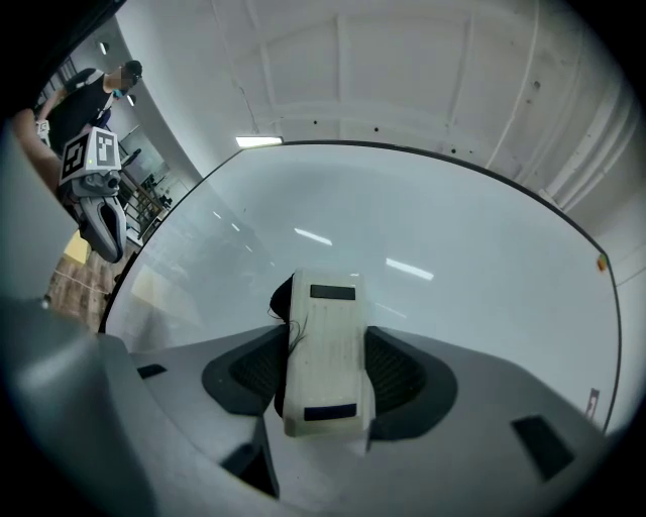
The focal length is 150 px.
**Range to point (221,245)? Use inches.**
about 8.3 inches

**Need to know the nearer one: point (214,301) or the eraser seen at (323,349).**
the eraser seen at (323,349)

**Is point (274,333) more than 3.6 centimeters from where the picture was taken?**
yes

